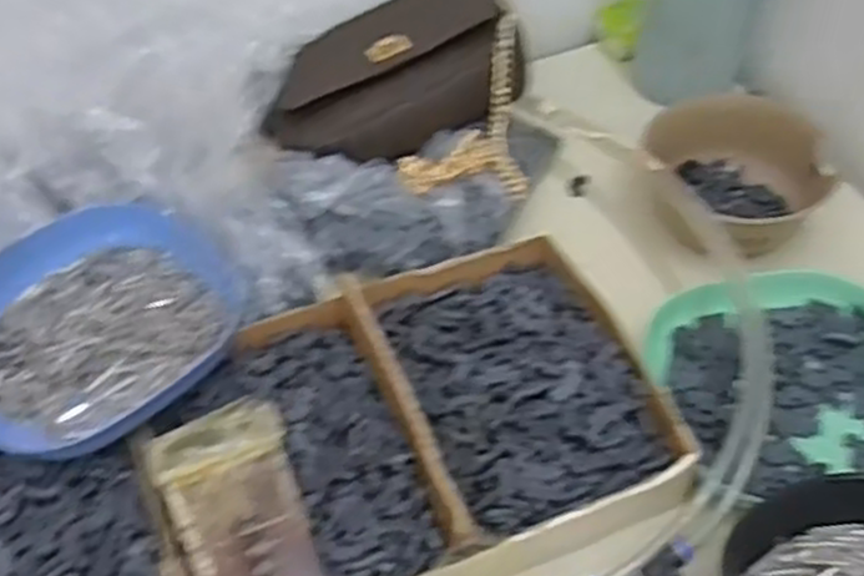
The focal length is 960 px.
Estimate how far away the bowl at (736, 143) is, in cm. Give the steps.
Edges: (641, 147), (823, 147)
Physical size ≈ 11.0 cm
Size in the image = 823 - 641 = 182 px
Distance from the camera = focal length × physical size / size in the image = 960 × 11.0 / 182 = 58.0 cm
